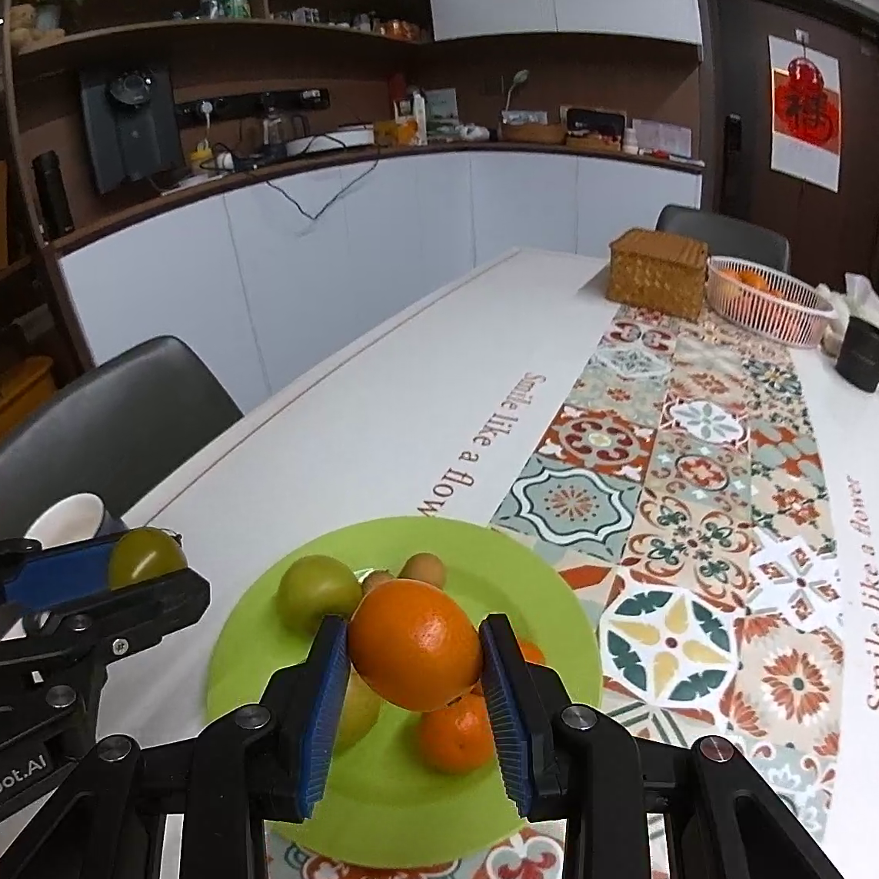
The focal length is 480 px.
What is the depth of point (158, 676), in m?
0.267
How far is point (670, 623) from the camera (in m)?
0.264
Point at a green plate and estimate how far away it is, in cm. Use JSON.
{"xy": [391, 812], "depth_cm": 19.1}
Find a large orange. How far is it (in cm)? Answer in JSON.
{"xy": [413, 642], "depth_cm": 10.2}
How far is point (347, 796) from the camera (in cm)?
20.0
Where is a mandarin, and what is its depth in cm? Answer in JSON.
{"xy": [455, 736], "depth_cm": 19.6}
